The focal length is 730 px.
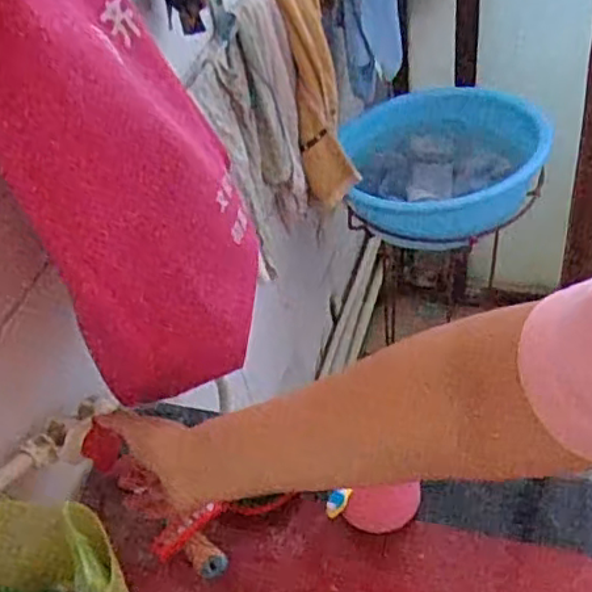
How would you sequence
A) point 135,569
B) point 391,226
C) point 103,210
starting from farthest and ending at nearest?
1. point 391,226
2. point 135,569
3. point 103,210

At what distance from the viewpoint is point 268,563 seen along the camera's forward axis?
0.655 meters

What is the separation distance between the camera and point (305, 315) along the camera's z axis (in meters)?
1.515

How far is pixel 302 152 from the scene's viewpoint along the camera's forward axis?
1.079m

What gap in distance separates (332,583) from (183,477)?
19.8 centimetres

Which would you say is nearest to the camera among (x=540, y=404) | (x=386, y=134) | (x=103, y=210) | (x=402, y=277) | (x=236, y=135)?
(x=540, y=404)

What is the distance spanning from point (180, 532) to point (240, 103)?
51.9 cm

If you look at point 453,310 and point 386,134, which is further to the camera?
point 453,310

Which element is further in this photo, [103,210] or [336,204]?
[336,204]

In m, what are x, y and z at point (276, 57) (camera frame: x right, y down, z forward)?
(-0.021, -0.301, 0.994)

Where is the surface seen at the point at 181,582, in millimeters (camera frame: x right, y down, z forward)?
(-102, 260, 650)

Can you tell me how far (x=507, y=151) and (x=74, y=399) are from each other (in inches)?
34.56

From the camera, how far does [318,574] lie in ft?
2.130

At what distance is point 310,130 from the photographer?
1.072 metres

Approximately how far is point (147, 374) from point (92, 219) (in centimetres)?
13.3

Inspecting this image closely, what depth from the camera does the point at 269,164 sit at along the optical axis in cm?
102.8

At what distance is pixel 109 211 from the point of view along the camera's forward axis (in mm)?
513

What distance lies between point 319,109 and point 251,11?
0.177 metres

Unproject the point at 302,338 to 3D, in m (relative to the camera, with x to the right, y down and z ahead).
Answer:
(0.018, 0.093, 1.549)

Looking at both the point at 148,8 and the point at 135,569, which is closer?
the point at 135,569

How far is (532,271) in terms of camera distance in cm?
172.3

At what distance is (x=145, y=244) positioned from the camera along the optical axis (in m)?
0.531

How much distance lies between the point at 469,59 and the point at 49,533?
1016 millimetres
